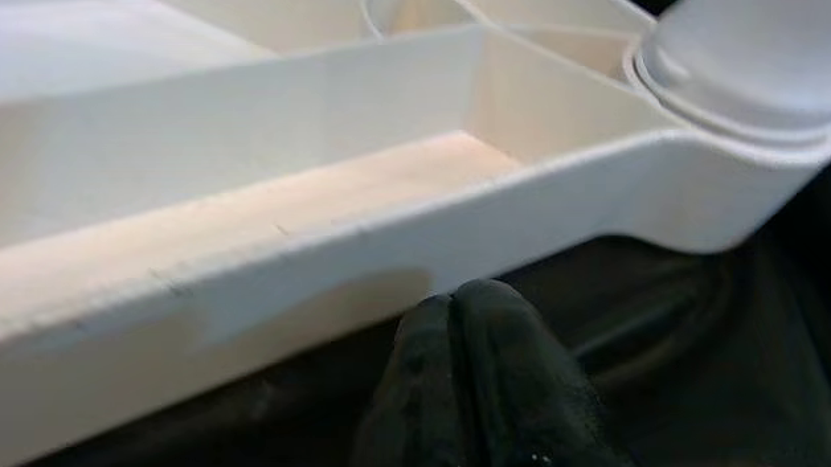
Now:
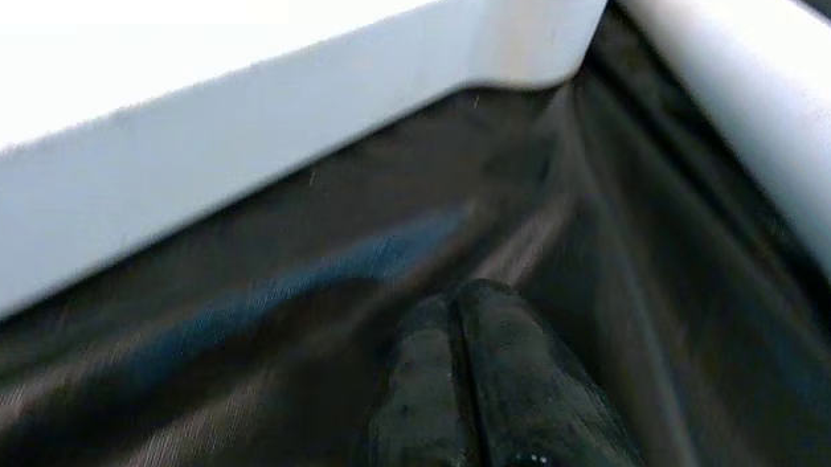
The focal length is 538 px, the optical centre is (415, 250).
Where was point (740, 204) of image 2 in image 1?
out of view
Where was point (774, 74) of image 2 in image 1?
out of view
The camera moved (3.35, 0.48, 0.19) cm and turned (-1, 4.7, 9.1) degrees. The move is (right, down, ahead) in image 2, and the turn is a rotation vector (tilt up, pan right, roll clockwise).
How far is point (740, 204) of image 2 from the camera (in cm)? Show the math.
Match in image 1: out of view, so can't triangulate
Depth by eye ≈ 13.8 cm
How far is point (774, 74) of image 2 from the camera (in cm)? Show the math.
Match in image 1: out of view, so can't triangulate
Depth by eye ≈ 13.9 cm
